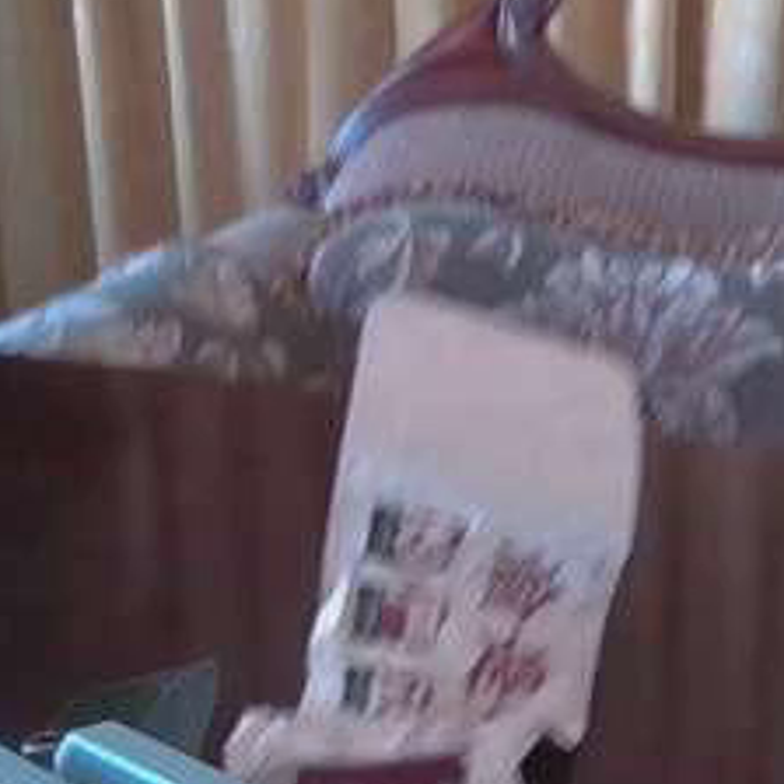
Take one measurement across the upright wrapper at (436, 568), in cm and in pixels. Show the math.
Real span ≈ 6.8 cm
Edges: (327, 533), (603, 623)
Span in the image = √((603 - 327)² + (623 - 533)²) = 290 px
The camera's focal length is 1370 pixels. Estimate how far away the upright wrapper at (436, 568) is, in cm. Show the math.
Distance from the camera = focal length · real span / span in the image = 1370 · 6.8 / 290 = 32.1 cm
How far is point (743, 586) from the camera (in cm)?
39.2
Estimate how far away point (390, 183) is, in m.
1.654
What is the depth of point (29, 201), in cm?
268.7
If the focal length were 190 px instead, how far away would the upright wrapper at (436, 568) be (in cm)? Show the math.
Distance from the camera = focal length · real span / span in the image = 190 · 6.8 / 290 = 4.5 cm
